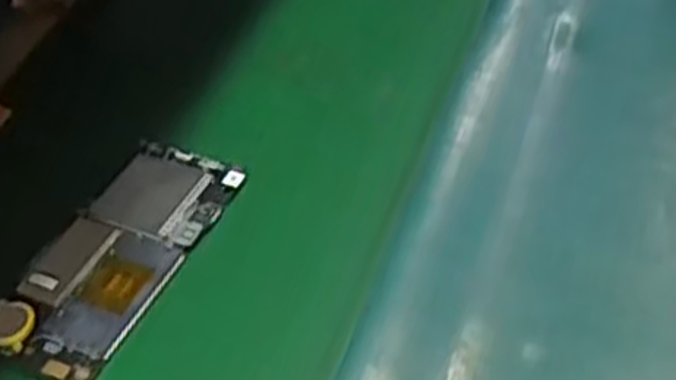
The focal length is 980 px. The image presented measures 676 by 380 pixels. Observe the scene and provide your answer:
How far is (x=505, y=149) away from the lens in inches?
17.10

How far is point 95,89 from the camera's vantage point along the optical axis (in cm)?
78.3

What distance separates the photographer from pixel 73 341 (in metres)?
0.400

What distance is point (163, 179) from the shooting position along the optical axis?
1.493ft

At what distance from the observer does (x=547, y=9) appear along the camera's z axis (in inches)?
19.88

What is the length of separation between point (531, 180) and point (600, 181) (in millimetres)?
30

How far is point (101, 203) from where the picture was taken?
1.477ft

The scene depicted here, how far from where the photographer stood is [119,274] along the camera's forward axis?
41.7 centimetres

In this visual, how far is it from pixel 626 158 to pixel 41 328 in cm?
25.9

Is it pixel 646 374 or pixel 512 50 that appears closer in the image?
pixel 646 374

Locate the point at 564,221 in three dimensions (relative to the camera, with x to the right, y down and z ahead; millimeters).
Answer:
(94, 13, 406)

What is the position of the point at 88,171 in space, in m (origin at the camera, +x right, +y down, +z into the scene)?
(-0.186, -0.014, 0.742)

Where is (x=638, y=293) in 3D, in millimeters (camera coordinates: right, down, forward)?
(118, 40, 381)

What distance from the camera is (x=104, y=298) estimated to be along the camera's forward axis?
409mm

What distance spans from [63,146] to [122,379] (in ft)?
1.260

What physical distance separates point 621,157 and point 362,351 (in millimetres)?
153

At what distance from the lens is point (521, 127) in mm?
445

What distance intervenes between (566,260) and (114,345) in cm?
18.3

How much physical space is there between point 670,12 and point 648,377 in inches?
9.11
